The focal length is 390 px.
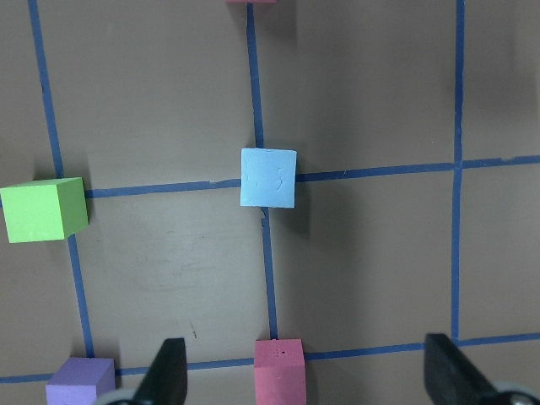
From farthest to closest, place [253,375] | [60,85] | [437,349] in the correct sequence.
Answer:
[253,375] > [60,85] > [437,349]

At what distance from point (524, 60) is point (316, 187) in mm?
285

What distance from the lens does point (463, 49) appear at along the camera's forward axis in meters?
0.453

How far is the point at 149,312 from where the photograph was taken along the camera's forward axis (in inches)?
19.75

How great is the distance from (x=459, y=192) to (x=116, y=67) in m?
0.436

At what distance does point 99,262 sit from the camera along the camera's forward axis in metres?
0.488

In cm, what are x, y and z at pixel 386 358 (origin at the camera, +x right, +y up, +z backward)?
(15.2, -20.6, -52.3)

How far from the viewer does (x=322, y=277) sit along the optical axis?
49.9 cm

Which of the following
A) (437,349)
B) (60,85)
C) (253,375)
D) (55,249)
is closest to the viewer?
(437,349)

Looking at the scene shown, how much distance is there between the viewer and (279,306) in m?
0.505

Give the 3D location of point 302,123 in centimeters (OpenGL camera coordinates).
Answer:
(3.6, 9.6, -46.4)

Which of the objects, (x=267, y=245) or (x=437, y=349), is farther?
(x=267, y=245)

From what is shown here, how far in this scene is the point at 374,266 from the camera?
49.8 cm

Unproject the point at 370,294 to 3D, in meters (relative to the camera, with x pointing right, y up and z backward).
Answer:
(0.127, -0.117, -0.506)

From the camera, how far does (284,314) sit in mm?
507

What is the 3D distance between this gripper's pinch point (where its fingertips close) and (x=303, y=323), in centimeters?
36.4

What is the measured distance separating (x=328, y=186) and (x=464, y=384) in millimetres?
372

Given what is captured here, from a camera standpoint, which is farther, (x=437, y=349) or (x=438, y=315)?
(x=438, y=315)

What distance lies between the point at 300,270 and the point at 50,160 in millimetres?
331

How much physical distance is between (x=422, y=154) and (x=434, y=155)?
0.016 meters

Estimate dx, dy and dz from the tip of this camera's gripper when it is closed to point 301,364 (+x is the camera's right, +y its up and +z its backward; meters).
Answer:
(0.022, -0.130, -0.297)

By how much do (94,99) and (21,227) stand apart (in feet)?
0.532

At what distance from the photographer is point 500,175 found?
1.580 feet

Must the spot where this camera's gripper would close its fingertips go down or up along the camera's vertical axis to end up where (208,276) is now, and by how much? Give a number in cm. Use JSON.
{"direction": "down", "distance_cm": 3.4}

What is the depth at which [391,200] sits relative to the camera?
48.4 centimetres

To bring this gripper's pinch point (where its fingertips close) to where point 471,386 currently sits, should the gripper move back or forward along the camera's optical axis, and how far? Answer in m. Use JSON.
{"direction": "back", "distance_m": 0.050}

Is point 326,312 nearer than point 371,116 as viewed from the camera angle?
No
